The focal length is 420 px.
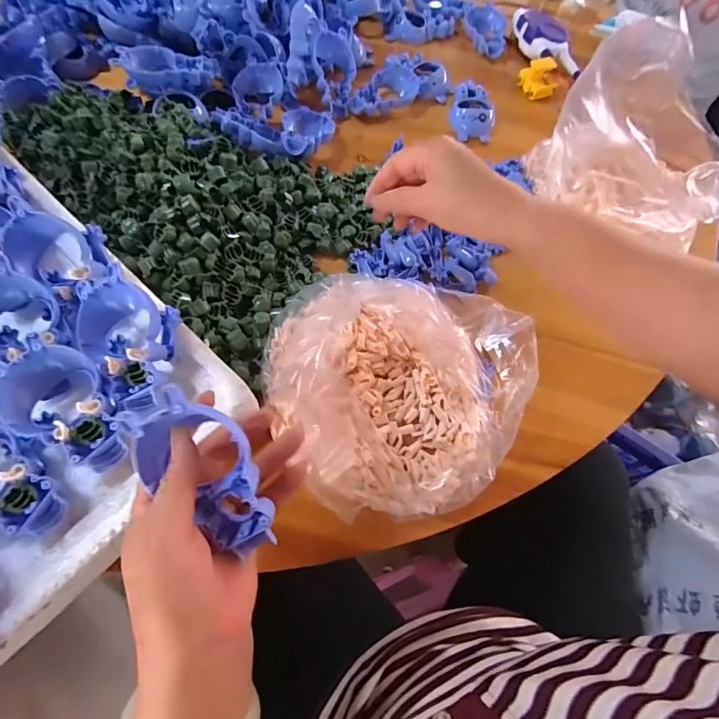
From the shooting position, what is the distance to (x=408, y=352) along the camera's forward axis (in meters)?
0.37

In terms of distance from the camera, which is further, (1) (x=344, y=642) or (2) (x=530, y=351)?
(1) (x=344, y=642)

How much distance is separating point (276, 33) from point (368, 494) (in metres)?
0.56

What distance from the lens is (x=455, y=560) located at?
827mm

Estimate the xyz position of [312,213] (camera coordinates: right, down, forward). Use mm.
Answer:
(-49, -151, 432)

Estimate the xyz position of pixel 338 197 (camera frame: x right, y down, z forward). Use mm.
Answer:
(-23, -173, 447)

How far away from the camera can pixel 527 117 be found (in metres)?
0.55

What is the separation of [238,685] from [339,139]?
21.05 inches

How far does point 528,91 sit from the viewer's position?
57.6 centimetres

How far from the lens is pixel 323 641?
16.77 inches

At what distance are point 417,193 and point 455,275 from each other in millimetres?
132

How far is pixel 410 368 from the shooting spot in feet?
1.26

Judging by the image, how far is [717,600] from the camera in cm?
46.7

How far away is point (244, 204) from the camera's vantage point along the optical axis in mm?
410

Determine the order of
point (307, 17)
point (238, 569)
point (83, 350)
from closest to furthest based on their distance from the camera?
1. point (238, 569)
2. point (83, 350)
3. point (307, 17)

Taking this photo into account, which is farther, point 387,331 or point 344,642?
point 344,642

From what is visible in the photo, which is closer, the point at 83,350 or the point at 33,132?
the point at 83,350

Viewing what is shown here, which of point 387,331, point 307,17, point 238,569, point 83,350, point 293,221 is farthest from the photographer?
point 307,17

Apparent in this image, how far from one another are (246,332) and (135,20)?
0.46 meters

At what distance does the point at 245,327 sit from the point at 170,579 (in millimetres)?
226

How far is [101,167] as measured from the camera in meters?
0.41

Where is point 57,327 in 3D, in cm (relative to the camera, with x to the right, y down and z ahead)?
(-22.5, -2.4, 31.0)

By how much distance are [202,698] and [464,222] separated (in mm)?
319
